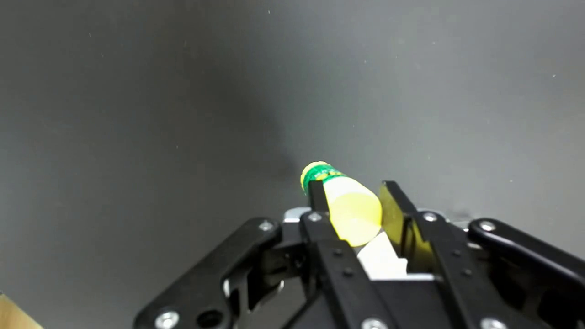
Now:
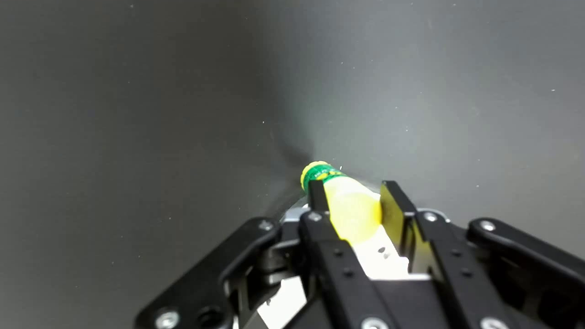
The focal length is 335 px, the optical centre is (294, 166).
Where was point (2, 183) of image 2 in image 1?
[129, 305]
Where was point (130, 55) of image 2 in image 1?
[187, 182]
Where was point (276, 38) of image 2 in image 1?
[292, 127]
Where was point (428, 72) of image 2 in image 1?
[430, 104]
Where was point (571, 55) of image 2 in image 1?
[560, 39]
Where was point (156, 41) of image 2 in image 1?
[202, 164]
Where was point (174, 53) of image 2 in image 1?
[219, 168]
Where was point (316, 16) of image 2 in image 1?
[319, 98]
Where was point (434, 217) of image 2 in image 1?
on the gripper
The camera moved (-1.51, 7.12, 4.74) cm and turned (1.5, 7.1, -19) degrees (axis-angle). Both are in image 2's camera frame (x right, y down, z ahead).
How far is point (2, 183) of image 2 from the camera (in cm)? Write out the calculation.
Same point in image 1: (129, 305)
Lens distortion: small
With the camera's turn undone = (129, 305) rotated by (-1.5, -7.1, 19) degrees = (30, 253)
Parallax in y = 253 - 183 = 70 px
Pixels from centre = 253 - 166 = 87 px
Depth = (focal length × move down - pixels from centre × move ahead) / parallax = (335 × 7.12 - 87 × 4.74) / 70 = (2385.2 - 412.38) / 70 = 1972.82 / 70 = 28.2 cm
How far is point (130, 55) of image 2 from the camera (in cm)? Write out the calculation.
Same point in image 1: (187, 182)
Lens distortion: small
With the camera's turn undone = (187, 182) rotated by (-1.5, -7.1, 19) degrees = (139, 147)
Parallax in y = 147 - 55 = 92 px
Pixels from centre = 147 - 166 = -19 px
Depth = (focal length × move down - pixels from centre × move ahead) / parallax = (335 × 7.12 - (-19) × 4.74) / 92 = (2385.2 - (-90.06)) / 92 = 2475.26 / 92 = 26.9 cm
